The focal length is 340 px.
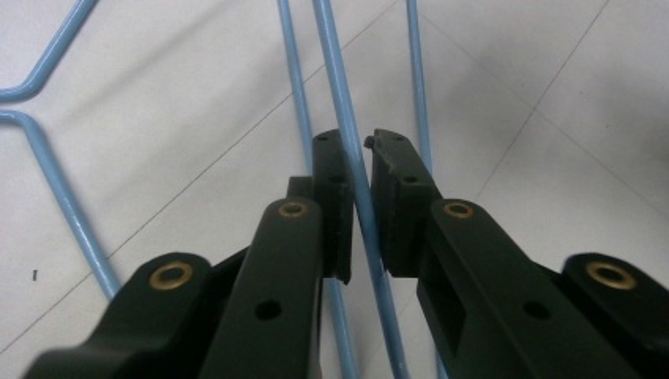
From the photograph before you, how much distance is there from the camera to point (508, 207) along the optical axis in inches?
6.12

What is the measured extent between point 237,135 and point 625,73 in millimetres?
224

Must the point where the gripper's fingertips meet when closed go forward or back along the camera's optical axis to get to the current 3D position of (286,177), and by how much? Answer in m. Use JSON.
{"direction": "forward", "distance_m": 0.030}

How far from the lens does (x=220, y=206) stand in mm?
129

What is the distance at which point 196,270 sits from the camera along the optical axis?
62mm

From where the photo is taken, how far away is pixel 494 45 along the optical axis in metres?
0.187

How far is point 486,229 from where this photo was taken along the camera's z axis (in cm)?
7.0

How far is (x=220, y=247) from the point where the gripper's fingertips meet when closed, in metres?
0.055

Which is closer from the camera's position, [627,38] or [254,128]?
[254,128]

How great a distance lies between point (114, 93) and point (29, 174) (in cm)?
4.1

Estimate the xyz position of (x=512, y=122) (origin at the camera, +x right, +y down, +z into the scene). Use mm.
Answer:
(90, -34, 172)

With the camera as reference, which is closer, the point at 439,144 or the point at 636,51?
the point at 439,144

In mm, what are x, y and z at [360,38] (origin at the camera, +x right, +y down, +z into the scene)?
(13, -75, 169)

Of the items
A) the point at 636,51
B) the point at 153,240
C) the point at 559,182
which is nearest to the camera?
the point at 153,240

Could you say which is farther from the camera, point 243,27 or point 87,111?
point 243,27

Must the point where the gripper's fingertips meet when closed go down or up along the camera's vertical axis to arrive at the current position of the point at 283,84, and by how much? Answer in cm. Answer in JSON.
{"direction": "up", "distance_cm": 4.2}

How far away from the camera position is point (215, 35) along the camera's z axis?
152 millimetres

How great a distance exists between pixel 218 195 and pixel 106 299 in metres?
0.049

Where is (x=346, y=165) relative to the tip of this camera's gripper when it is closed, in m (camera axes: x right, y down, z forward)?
(-0.001, -0.002, -0.014)

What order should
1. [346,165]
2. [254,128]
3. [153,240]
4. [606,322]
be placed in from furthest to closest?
[254,128] → [153,240] → [346,165] → [606,322]

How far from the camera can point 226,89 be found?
14.5 centimetres

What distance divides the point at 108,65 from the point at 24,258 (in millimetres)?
78

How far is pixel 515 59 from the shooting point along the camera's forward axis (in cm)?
18.6

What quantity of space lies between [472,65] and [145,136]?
0.521 ft

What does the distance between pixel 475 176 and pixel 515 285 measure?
0.361 ft

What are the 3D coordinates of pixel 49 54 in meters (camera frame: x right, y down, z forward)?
(-0.111, -0.053, 0.132)

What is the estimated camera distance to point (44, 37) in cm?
13.5
